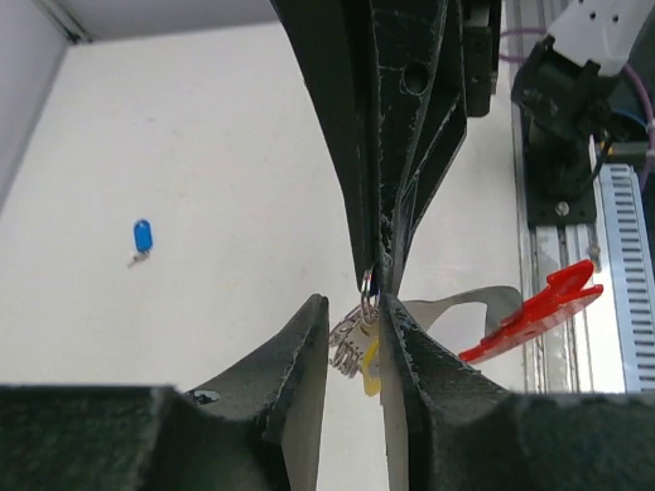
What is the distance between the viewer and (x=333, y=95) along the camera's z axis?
15.2 centimetres

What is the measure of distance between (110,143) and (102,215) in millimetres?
119

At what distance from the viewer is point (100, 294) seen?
62.5 centimetres

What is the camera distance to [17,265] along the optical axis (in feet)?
2.225

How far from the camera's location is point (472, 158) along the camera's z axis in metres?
0.573

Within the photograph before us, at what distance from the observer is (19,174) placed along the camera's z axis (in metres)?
0.748

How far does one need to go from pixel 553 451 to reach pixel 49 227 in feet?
2.521

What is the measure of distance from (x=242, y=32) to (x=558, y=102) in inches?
19.83

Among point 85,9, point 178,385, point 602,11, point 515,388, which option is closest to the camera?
point 602,11

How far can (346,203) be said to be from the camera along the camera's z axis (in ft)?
0.554

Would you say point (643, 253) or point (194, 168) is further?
point (194, 168)

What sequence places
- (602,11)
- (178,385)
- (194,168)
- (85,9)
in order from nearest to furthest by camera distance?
1. (602,11)
2. (178,385)
3. (194,168)
4. (85,9)

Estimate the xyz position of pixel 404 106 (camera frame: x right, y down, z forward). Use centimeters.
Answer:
(2.3, -4.2, 14.7)

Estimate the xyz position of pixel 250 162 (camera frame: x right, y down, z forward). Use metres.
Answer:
(-0.099, -0.108, 0.650)

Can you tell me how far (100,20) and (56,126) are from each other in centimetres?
22.5

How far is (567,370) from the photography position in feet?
1.501

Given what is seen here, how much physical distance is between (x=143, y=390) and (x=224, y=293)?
559 mm

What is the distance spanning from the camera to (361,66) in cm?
14.8

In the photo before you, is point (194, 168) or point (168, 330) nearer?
point (168, 330)

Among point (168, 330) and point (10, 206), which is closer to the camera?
point (168, 330)

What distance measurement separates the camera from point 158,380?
560 mm

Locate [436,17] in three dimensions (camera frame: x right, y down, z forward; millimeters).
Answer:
(29, -60, 129)

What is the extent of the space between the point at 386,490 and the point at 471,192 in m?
0.324
